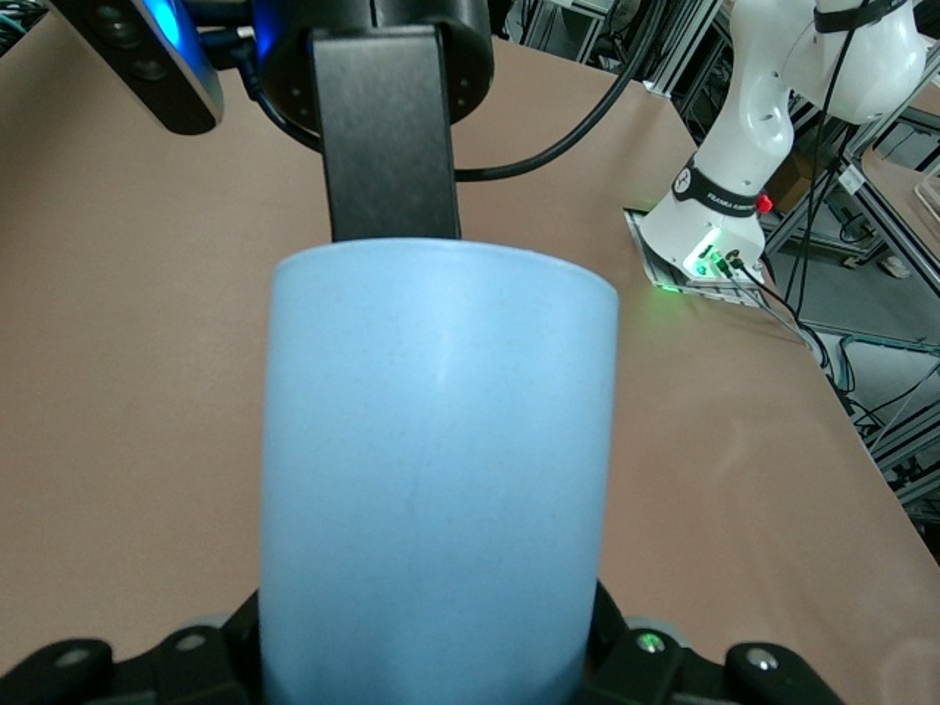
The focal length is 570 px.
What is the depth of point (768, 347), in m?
0.86
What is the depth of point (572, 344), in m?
0.11
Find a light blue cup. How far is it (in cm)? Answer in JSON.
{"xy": [438, 404], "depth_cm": 9.7}
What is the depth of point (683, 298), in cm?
87.9
